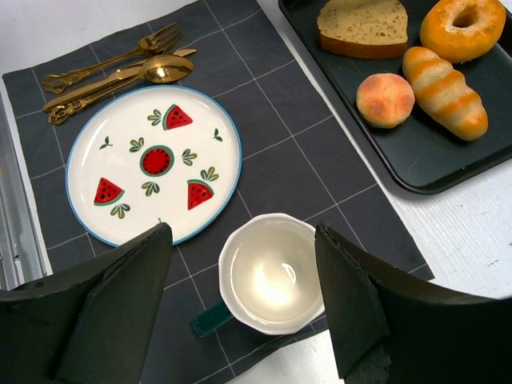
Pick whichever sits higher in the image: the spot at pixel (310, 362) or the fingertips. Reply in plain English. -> The fingertips are higher in the image.
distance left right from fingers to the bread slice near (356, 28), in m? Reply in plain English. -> Relative to the jaws, the side-to-side position of the bread slice near (356, 28) is 0.130 m right.
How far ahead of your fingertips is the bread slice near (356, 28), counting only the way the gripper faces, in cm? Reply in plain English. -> Looking down the gripper's axis, the fingertips are behind the bread slice near (356, 28) by 33.2 cm.
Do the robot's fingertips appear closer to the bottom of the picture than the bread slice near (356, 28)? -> Yes.
